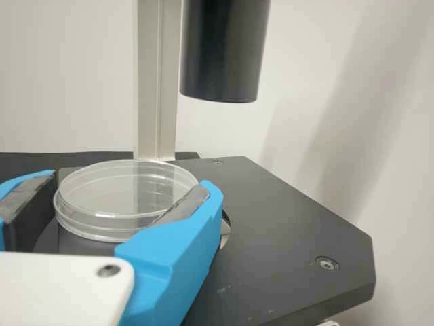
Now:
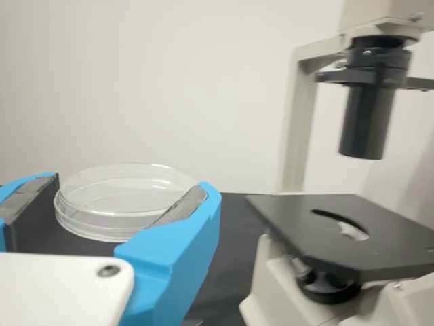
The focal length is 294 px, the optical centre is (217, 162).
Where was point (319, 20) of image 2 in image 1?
out of view
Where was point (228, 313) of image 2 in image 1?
out of view
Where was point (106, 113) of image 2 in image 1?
out of view
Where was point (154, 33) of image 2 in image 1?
out of view
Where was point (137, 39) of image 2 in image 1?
out of view
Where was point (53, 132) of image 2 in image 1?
out of view
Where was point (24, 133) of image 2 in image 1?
out of view
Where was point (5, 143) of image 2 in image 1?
out of view
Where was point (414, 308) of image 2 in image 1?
out of view
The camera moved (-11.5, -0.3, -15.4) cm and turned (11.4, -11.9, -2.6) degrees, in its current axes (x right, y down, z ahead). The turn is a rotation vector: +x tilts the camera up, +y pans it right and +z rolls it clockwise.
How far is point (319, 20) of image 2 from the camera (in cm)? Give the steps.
In image 1: out of view, so can't triangulate
Depth ≈ 90.9 cm
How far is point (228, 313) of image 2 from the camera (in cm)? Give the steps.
In image 1: out of view, so can't triangulate
Depth ≈ 43.4 cm
